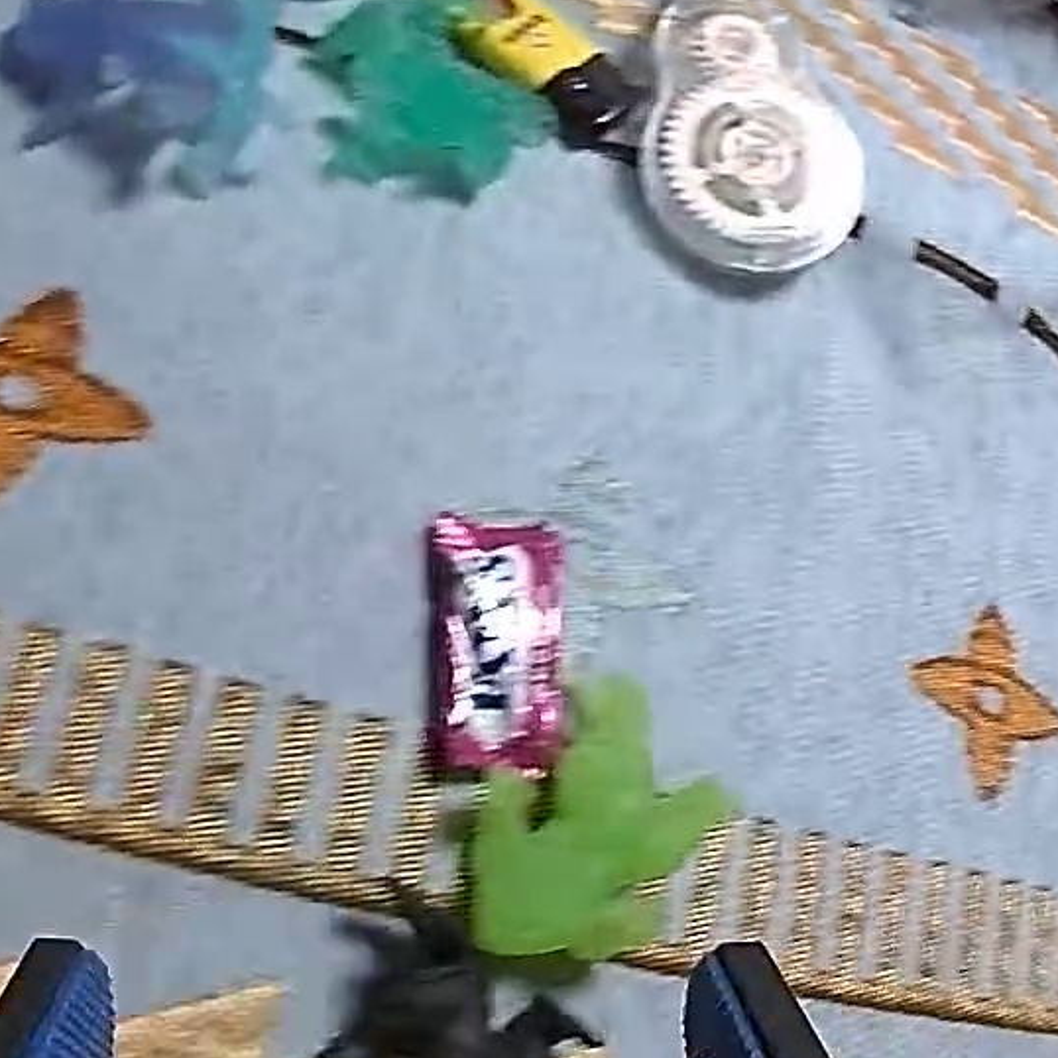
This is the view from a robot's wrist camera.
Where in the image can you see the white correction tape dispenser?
column 746, row 132
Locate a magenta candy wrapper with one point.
column 496, row 638
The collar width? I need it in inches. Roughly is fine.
The camera can't see the collar from here.
